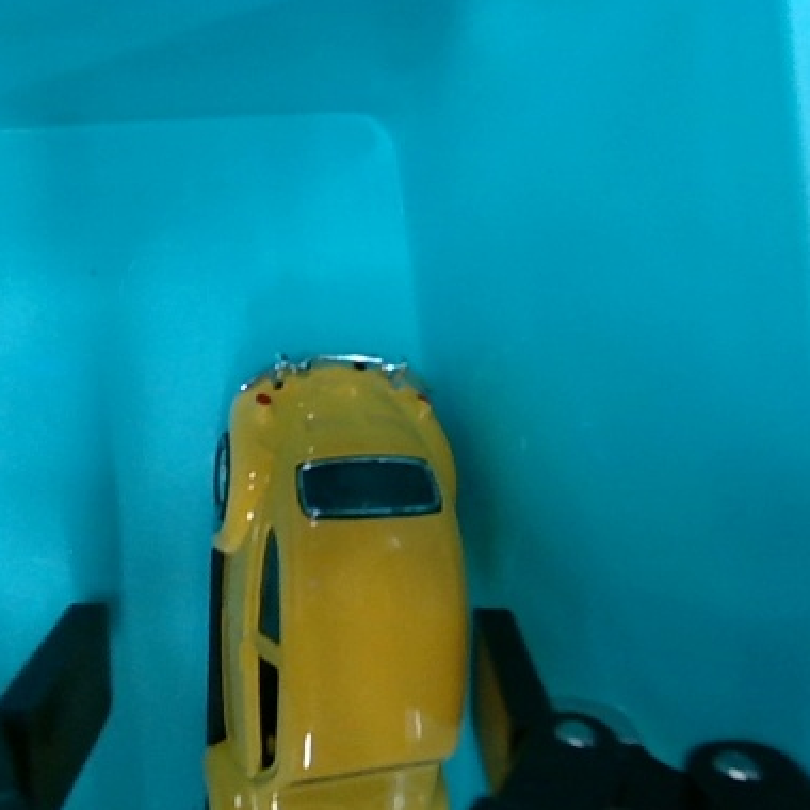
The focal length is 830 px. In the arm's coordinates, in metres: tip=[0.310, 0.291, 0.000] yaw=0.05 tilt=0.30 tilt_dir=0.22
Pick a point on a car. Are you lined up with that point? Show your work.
Car: pixel (339, 617)
Going straight down, the gripper lands at: (291, 641)
Error right in the image ≈ -0.001 m
Error up in the image ≈ 0.019 m
Image right, in the arm's axes = (cos(yaw), sin(yaw)) = (cos(0.05), sin(0.05)) = (0.999, 0.050)
Image up, in the arm's axes = (-sin(yaw), cos(yaw)) = (-0.050, 0.999)
Move = error right * image right + error up * image up = -0.001 * (0.999, 0.050) + 0.019 * (-0.050, 0.999) = (-0.002, 0.019) m
New position = tip + move = (0.310, 0.291) + (-0.002, 0.019) = (0.308, 0.310) m
Length of the move = sqrt((-0.002)^2 + 0.019^2) = 0.019 m
Lined up (within 0.02 m)? 0.019 < 0.02, so yes
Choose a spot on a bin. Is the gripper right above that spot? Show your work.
Bin: pixel (65, 116)
Going straight down, the gripper lands at: (291, 641)
Error right in the image ≈ -0.040 m
Error up in the image ≈ 0.103 m
Image right, in the arm's axes = (cos(yaw), sin(yaw)) = (cos(0.05), sin(0.05)) = (0.999, 0.050)
Image up, in the arm's axes = (-sin(yaw), cos(yaw)) = (-0.050, 0.999)
Move = error right * image right + error up * image up = -0.040 * (0.999, 0.050) + 0.103 * (-0.050, 0.999) = (-0.045, 0.101) m
New position = tip + move = (0.310, 0.291) + (-0.045, 0.101) = (0.265, 0.392) m
Length of the move = sqrt((-0.045)^2 + 0.101^2) = 0.111 m
Lined up (within 0.02 m)? 0.111 >= 0.02, so no
